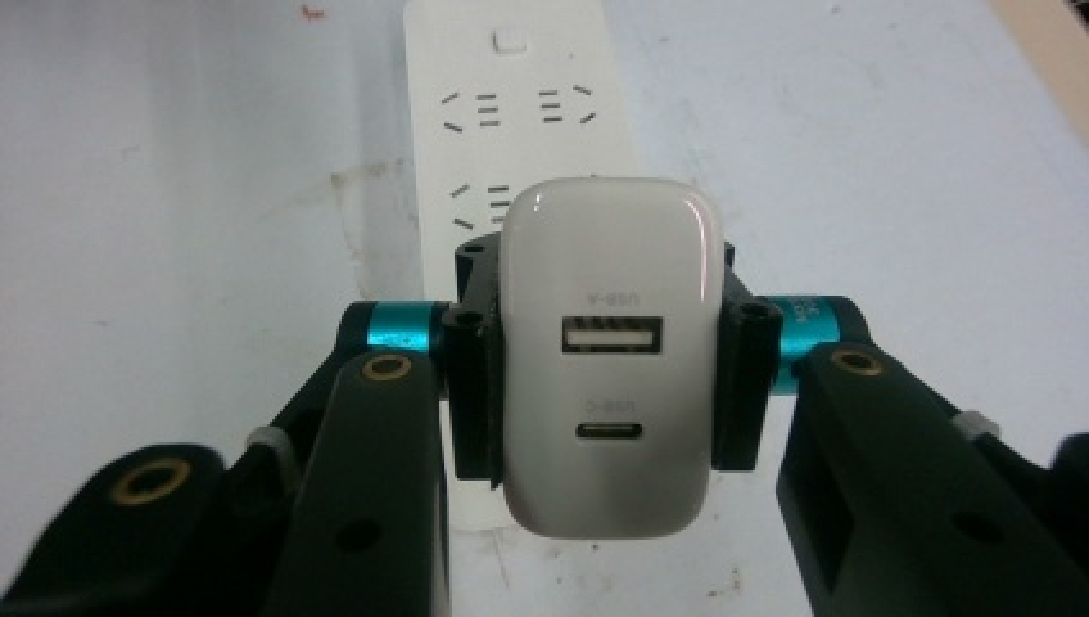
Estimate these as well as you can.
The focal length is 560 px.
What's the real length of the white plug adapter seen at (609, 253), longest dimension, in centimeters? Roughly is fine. Estimated 6 cm.
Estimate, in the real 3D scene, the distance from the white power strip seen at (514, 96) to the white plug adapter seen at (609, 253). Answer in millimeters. approx 159 mm
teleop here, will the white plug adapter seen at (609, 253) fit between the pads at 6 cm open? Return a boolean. true
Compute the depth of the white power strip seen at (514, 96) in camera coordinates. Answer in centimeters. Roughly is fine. About 23 cm from the camera.
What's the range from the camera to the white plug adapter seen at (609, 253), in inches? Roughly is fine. Depth: 3 in.
